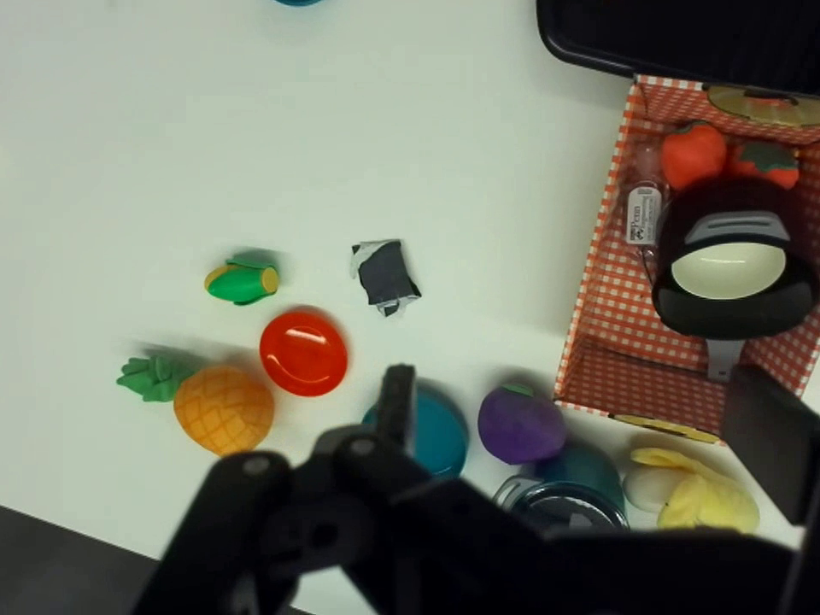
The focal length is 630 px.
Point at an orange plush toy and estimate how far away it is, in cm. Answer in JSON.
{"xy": [694, 146], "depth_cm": 47.3}
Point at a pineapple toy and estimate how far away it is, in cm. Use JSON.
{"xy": [224, 404], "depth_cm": 62.1}
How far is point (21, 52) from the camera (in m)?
0.634
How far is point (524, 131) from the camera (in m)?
0.557
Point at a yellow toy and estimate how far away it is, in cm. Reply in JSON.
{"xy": [675, 488], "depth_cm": 56.6}
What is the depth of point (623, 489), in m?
0.601
